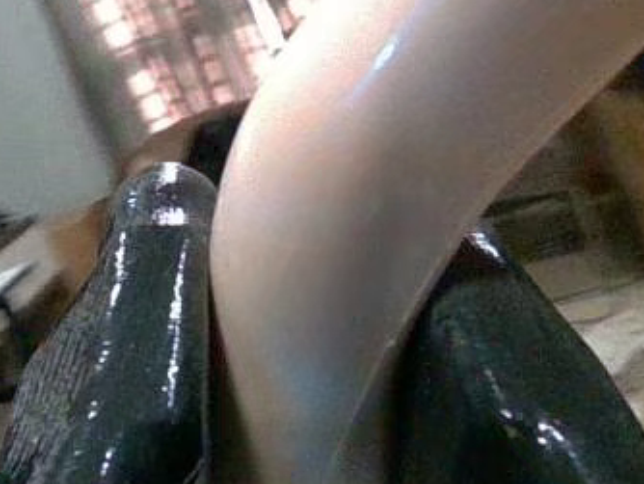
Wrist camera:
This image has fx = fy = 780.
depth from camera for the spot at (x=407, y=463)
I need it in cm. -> ~7.1 centimeters
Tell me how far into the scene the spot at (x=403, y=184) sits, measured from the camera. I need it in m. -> ~0.062 meters
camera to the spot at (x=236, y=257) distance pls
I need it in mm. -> ~67 millimeters
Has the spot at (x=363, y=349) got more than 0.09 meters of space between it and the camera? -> Nope
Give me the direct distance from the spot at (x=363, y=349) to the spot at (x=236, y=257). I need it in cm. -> ~1.3 centimeters
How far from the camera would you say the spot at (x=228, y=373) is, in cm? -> ~6.9 centimeters
